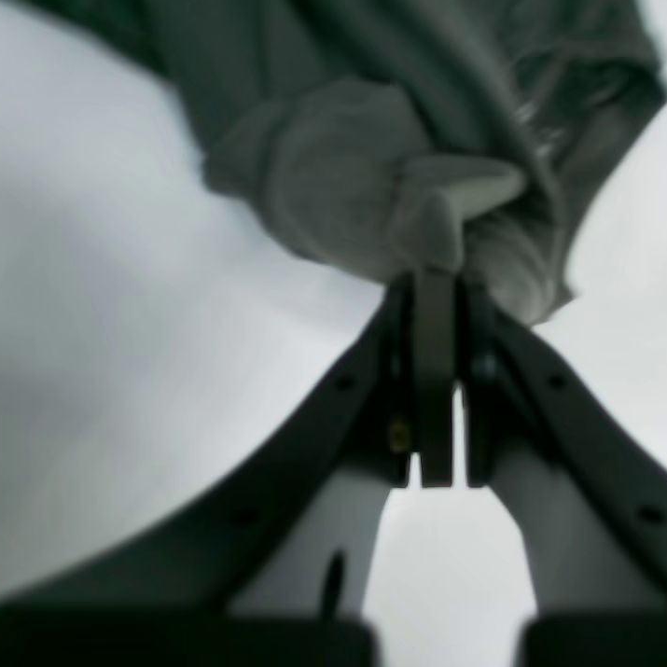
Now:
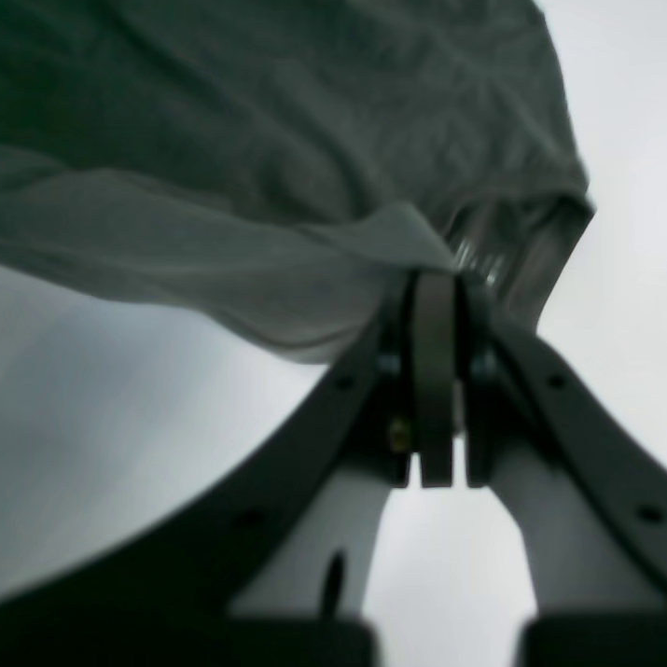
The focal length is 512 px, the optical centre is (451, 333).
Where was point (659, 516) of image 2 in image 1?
on the gripper
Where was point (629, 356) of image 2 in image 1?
out of view
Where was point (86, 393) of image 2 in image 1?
[104, 281]
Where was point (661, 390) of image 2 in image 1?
out of view
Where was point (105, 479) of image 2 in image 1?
[132, 375]
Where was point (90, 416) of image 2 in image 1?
[111, 306]
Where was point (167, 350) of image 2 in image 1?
[189, 235]
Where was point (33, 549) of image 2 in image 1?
[62, 445]
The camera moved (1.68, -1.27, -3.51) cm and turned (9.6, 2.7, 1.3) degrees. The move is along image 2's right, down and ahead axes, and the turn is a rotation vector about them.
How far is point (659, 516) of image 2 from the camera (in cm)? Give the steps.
In image 1: it moves with the camera, so can't triangulate
Depth by eye: about 5.8 cm
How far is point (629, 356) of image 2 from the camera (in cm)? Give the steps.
In image 1: out of view, so can't triangulate
Depth by eye: about 35.0 cm
